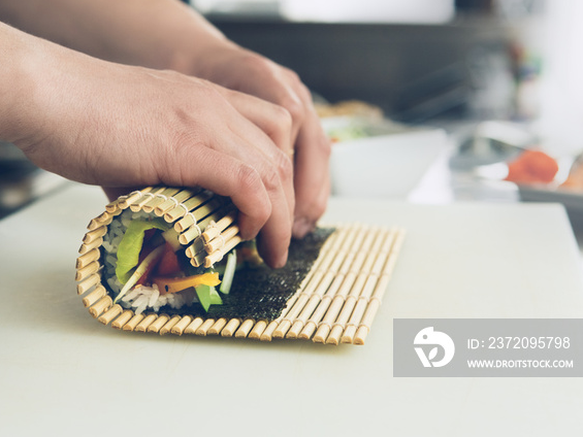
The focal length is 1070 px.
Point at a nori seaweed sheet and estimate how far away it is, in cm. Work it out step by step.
Location: (261, 283)
Edges: (158, 312), (333, 230)
Size in the image = sqrt((333 - 158)**2 + (312 - 230)**2) = 193 px
Physical size ~ 11.1 cm
Depth = focal length * physical size / size in the image = 1070 * 11.1 / 193 = 61.5 cm
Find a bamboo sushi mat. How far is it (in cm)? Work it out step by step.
Location: (304, 312)
Edges: (82, 300), (385, 288)
Size in the image = sqrt((385 - 82)**2 + (300 - 288)**2) = 303 px
Physical size ~ 16.3 cm
Depth = focal length * physical size / size in the image = 1070 * 16.3 / 303 = 57.6 cm
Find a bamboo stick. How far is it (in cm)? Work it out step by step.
Location: (337, 287)
Edges: (315, 341), (365, 226)
Size in the image = sqrt((365 - 315)**2 + (341 - 226)**2) = 125 px
Physical size ~ 7.1 cm
Depth = focal length * physical size / size in the image = 1070 * 7.1 / 125 = 60.8 cm
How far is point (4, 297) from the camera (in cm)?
61.4
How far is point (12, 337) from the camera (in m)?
0.560
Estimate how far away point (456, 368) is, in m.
0.524
